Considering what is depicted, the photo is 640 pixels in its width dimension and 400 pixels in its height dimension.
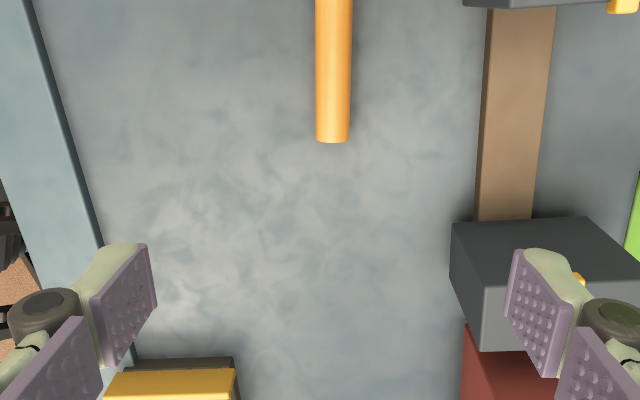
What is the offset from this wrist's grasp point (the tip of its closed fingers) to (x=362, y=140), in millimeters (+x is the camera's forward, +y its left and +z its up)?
(198, -29, 67)

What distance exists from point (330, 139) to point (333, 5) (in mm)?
84

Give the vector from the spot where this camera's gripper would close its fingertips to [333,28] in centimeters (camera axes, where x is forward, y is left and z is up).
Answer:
(14.5, -0.6, 12.9)

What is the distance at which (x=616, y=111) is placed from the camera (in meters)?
0.322

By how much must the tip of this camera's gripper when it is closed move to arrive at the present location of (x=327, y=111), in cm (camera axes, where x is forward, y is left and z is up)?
(16.6, -0.3, 8.2)

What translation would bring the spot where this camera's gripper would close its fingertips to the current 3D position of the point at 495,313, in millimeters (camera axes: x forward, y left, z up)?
(136, -103, -45)

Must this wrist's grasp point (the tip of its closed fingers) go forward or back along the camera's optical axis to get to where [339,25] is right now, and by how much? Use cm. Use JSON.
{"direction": "forward", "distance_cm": 14.5}

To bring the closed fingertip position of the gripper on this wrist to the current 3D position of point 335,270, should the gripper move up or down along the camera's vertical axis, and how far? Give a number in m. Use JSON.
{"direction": "down", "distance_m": 0.036}

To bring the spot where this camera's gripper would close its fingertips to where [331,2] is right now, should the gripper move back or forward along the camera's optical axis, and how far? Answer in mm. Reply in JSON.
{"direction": "forward", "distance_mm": 139}

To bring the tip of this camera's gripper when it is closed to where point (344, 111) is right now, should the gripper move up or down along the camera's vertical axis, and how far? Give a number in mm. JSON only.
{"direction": "up", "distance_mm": 83}

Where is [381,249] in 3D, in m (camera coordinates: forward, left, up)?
(0.373, -0.050, -0.040)

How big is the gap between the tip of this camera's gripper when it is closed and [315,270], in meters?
0.248

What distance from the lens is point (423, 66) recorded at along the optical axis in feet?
1.029

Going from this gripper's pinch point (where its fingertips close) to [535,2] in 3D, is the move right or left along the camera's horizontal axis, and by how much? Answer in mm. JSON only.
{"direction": "right", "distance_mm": 94}

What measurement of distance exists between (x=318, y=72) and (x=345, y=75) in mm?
18

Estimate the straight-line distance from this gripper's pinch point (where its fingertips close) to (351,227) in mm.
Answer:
229

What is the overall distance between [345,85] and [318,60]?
0.078ft

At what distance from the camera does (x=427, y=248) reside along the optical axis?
14.62 inches

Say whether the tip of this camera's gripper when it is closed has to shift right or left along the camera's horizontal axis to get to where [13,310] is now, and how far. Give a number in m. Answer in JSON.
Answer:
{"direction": "left", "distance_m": 0.072}

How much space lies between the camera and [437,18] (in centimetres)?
30.1
